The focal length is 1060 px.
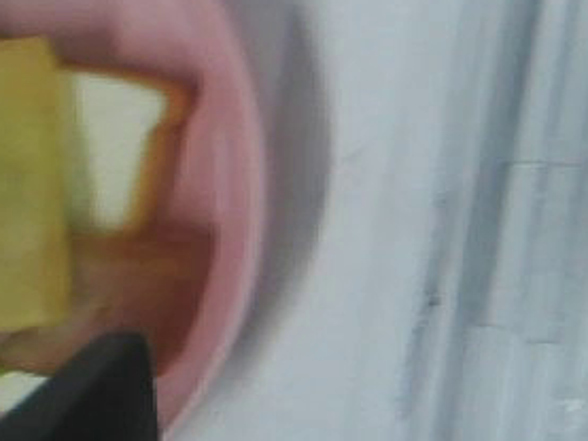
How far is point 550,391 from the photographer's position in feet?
1.05

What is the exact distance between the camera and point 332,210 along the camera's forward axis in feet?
1.07

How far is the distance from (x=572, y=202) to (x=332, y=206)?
2.87 inches

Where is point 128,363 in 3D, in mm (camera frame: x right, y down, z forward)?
(-17, 14, 115)

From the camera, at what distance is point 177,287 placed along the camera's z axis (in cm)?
32.3

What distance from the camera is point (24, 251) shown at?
312 millimetres

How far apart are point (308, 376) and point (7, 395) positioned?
88 millimetres

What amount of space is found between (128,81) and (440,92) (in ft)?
0.30

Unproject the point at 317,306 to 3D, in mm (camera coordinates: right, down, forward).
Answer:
(7, 26, 333)

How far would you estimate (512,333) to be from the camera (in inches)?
12.56

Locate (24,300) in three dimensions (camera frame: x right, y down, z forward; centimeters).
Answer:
(-7.4, 2.1, 31.3)

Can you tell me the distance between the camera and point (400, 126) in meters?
0.32

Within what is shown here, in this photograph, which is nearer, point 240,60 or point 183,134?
point 240,60

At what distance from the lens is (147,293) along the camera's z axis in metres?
0.32

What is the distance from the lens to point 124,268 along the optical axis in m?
0.32

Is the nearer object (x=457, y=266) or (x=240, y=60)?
(x=240, y=60)

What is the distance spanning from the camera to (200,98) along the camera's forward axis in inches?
12.80

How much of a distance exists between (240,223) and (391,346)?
62 millimetres

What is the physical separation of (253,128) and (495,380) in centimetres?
10.7
